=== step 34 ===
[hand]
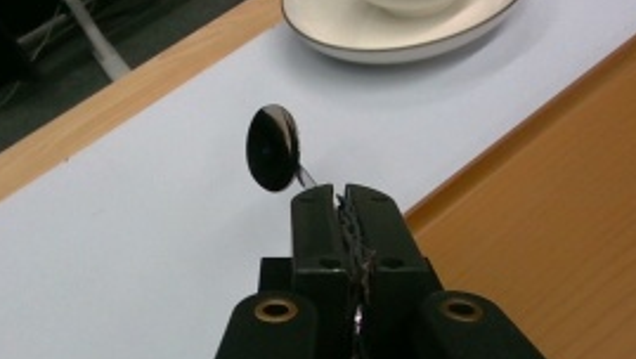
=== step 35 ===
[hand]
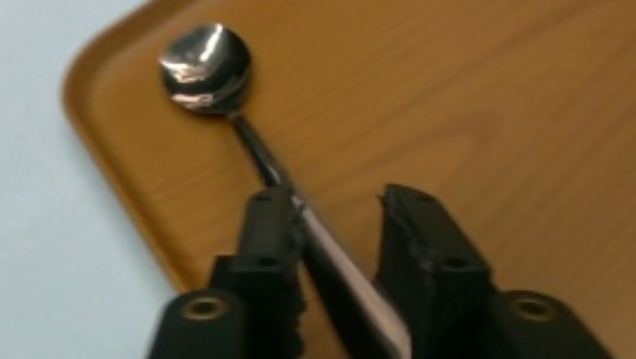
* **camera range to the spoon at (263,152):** 17.8 centimetres.
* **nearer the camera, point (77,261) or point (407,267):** Point (407,267).
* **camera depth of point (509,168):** 16.4 centimetres.
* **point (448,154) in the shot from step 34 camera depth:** 30.7 centimetres.
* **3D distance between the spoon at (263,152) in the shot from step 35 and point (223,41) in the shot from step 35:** 4.8 centimetres.
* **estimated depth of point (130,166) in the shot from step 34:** 36.4 centimetres.
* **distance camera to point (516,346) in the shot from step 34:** 6.7 centimetres.
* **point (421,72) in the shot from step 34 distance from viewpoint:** 36.1 centimetres.
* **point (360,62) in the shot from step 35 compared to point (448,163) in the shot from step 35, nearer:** Point (448,163) in the shot from step 35.
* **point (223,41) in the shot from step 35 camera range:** 19.4 centimetres.
